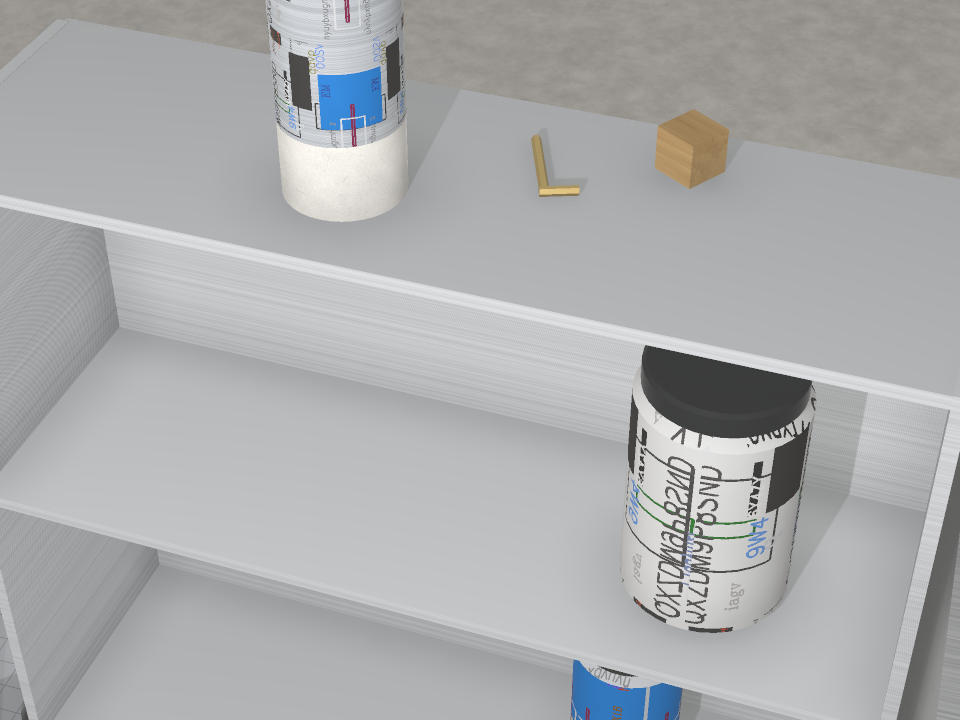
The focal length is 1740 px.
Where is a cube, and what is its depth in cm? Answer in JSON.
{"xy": [691, 148], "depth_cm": 81.0}
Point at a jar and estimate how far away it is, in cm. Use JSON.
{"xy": [712, 489], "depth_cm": 81.9}
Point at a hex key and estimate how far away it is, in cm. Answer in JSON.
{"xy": [542, 174], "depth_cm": 82.6}
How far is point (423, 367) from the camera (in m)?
1.018
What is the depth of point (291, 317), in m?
1.030
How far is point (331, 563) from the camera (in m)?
0.927
